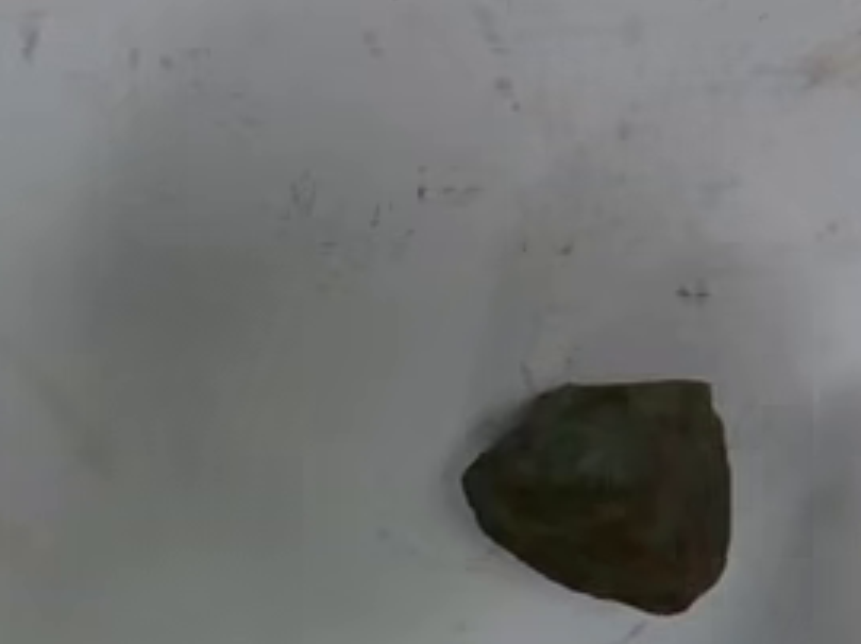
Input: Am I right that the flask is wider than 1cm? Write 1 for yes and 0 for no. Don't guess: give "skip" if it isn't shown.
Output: skip
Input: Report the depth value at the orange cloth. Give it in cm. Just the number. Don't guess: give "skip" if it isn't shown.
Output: skip
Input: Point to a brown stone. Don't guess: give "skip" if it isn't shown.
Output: [597, 495]
